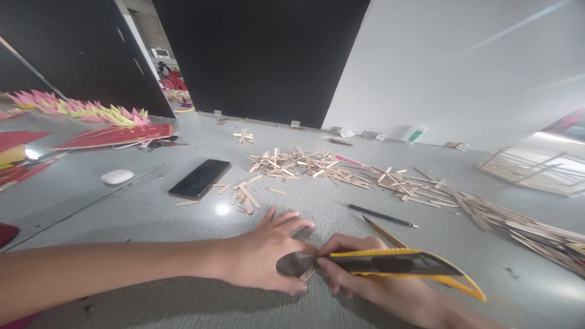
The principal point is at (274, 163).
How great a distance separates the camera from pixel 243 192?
0.341m

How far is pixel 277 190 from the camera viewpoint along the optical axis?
1.158ft

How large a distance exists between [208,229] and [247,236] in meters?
0.108

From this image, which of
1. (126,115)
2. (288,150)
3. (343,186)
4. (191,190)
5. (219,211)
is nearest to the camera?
(219,211)

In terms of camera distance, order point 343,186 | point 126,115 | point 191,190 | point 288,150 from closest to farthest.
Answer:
point 191,190 < point 343,186 < point 288,150 < point 126,115

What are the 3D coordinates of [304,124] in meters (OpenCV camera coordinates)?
(0.164, -0.278, 0.775)

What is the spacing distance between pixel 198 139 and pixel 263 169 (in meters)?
0.342

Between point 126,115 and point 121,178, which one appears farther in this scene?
point 126,115

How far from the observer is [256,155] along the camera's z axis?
47.9 centimetres

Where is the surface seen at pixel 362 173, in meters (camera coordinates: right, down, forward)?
(0.271, 0.041, 0.442)

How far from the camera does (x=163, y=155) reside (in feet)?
1.514

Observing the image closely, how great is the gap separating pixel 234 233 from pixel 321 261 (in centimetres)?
15.0

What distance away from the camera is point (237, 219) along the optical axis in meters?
0.279

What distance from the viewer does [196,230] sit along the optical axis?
0.258 m

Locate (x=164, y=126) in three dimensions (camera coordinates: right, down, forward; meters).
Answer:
(-0.495, -0.221, 0.645)

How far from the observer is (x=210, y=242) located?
7.21 inches

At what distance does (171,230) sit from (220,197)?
0.355 feet

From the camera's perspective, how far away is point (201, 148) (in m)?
0.512

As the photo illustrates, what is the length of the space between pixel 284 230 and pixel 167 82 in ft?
8.044

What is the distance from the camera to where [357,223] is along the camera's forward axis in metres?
0.289

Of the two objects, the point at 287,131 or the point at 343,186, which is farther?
the point at 287,131

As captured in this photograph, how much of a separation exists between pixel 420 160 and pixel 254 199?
2.117ft
